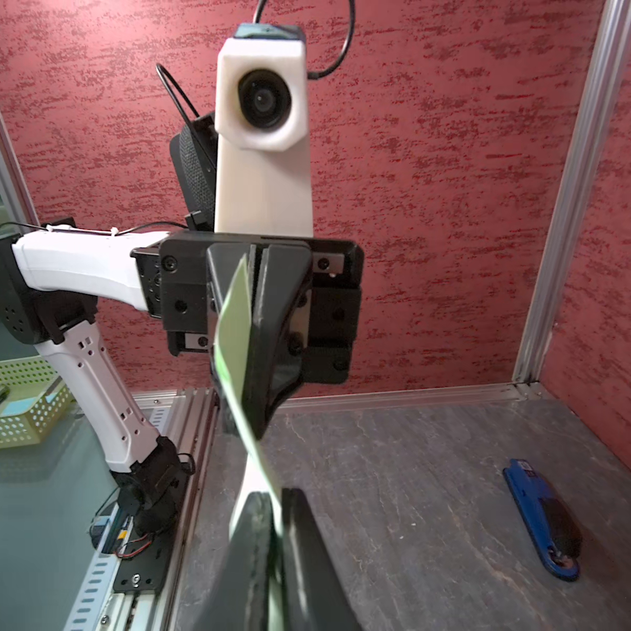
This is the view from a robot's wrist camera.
- For a 10 centimetres opening, is the blue stapler narrow enough? Reply YES or NO.
- YES.
